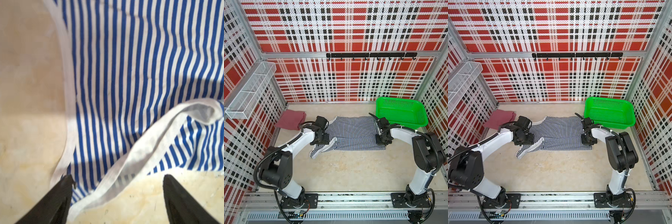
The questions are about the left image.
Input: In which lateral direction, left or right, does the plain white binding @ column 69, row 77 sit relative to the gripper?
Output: Left
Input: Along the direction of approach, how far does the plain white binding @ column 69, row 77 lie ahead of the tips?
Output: Around 3.5 in
